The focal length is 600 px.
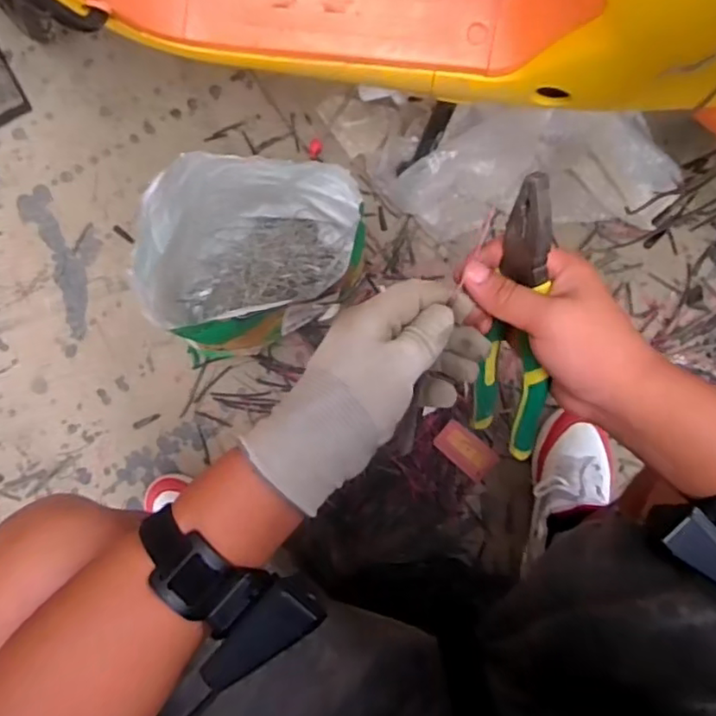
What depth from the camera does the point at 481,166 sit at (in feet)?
2.837

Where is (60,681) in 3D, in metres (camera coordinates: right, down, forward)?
(-0.152, 0.165, 0.309)

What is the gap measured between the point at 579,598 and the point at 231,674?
0.315 meters

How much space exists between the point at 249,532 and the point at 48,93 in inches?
34.14

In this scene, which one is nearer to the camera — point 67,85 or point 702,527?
point 702,527

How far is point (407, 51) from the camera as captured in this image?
2.139 feet

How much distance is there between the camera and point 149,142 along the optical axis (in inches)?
35.08

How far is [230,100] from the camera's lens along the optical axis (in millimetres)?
909

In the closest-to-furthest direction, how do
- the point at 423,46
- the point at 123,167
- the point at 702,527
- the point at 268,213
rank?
1. the point at 702,527
2. the point at 423,46
3. the point at 268,213
4. the point at 123,167

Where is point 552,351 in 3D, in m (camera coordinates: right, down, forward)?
(0.112, -0.004, 0.351)

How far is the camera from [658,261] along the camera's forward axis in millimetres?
892

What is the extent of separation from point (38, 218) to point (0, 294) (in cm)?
12.5

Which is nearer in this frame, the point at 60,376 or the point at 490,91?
the point at 490,91

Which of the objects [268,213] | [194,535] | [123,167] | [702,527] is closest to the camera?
[194,535]

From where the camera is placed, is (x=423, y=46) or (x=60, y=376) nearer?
(x=423, y=46)

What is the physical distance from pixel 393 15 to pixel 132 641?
0.628 meters

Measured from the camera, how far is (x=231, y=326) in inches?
26.44

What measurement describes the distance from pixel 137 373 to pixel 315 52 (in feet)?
1.644

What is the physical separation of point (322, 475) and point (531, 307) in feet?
0.502

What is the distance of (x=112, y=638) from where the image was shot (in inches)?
12.74

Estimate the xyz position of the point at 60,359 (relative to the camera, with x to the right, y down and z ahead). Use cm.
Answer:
(-43.4, 0.3, 87.5)

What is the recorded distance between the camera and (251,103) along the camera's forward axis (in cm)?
90.8

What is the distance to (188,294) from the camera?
2.821 ft
